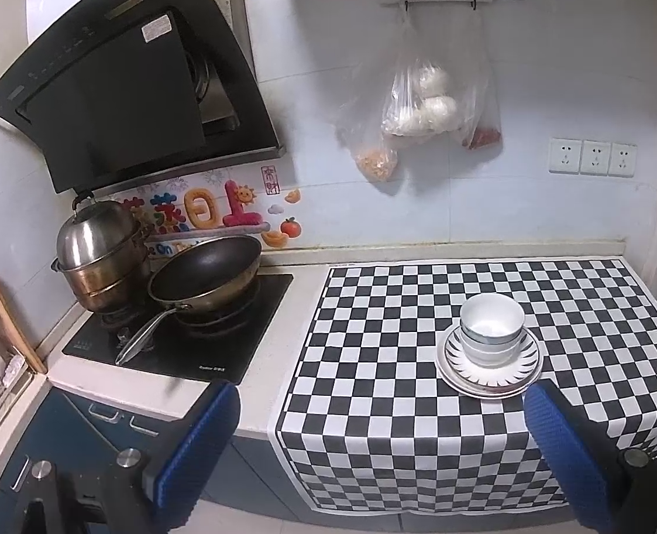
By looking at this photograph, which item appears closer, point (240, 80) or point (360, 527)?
point (240, 80)

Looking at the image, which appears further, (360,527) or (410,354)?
(360,527)

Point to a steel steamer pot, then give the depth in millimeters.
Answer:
[97, 253], 877 millimeters

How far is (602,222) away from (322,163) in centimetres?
83.0

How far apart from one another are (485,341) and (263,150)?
2.190ft

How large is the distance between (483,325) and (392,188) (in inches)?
18.70

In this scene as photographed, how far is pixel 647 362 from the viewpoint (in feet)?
1.702

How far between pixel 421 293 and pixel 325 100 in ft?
1.802

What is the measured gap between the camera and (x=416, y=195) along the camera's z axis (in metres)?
0.935

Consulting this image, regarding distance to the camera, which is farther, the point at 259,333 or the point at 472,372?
the point at 259,333

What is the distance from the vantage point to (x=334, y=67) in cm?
79.1

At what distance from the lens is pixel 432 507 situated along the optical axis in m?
0.677

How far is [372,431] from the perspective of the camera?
0.582 metres

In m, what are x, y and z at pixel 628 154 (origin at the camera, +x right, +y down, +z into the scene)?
(0.802, -0.320, 0.689)

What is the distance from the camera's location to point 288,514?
100.3 cm

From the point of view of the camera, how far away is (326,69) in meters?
0.799

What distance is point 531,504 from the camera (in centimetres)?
61.5

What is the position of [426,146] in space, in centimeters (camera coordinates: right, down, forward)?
(24.3, -30.9, 85.1)

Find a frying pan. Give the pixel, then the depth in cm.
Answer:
(205,274), 101.1 cm

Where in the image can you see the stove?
[191,336]
